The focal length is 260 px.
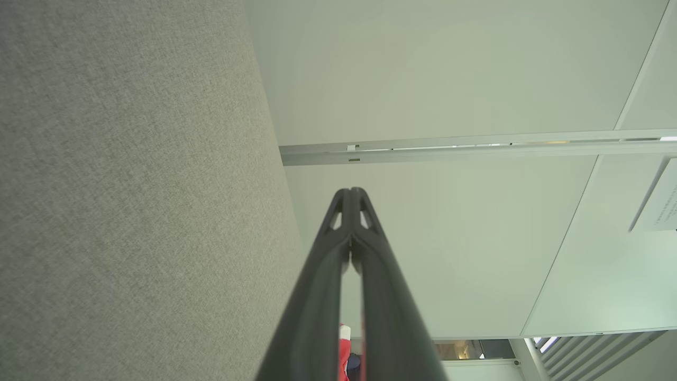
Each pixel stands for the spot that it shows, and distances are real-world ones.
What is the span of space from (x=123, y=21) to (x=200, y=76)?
0.241ft

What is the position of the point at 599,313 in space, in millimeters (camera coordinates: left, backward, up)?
(-1078, -1004, -541)

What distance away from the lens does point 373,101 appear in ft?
2.248

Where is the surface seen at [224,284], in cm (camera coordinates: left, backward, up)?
(11.3, -25.4, -10.2)

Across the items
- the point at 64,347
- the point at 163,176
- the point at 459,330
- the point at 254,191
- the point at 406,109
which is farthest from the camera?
the point at 459,330

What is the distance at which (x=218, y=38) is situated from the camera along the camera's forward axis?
25.7 cm

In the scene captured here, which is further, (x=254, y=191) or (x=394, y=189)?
(x=394, y=189)

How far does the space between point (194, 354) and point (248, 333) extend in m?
0.095

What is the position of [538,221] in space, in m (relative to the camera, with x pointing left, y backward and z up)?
(-0.644, -0.812, -0.127)

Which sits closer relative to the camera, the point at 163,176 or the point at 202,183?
the point at 163,176

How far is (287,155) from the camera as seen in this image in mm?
786

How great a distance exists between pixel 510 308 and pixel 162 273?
4.180 ft

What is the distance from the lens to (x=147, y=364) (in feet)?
0.551

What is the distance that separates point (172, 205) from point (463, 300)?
1.147 metres

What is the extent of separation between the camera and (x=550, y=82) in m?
0.615

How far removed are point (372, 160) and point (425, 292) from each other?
621 millimetres

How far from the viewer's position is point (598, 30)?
54.6cm

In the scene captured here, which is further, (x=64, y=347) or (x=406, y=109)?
(x=406, y=109)

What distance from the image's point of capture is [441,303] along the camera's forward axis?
3.441 feet

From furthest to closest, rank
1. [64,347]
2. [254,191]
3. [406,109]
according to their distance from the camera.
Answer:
[406,109] → [254,191] → [64,347]

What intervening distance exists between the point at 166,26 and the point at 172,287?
0.195 m

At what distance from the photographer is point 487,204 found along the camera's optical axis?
799 mm

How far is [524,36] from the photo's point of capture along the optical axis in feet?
1.873
